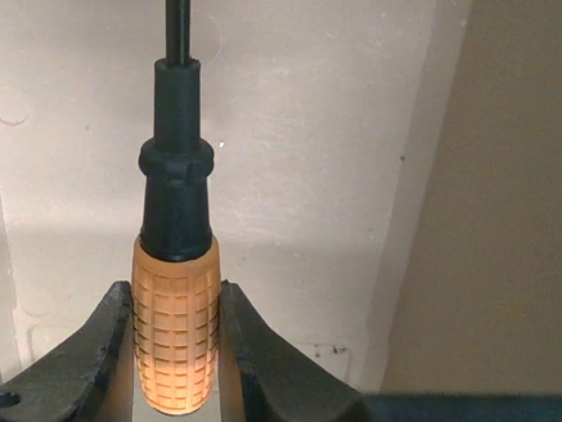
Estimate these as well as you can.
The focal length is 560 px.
- measured depth of point [499, 41]: 193 mm.
- orange gridded handle pixel: [175, 345]
- distance to the bin floor seen at [308, 107] minus distance to point [112, 396]: 143 mm.
